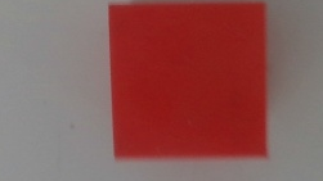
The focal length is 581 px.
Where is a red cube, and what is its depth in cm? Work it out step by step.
Location: (189, 80)
Opposite edges: (111, 80), (267, 80)
Size in pixels = 267 − 111 = 156 px
Physical size ≈ 4.8 cm
Distance = focal length × physical size / size in pixels = 581 × 4.8 / 156 = 17.9 cm
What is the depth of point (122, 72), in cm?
17.8
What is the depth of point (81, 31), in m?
0.230
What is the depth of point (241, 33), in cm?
17.5
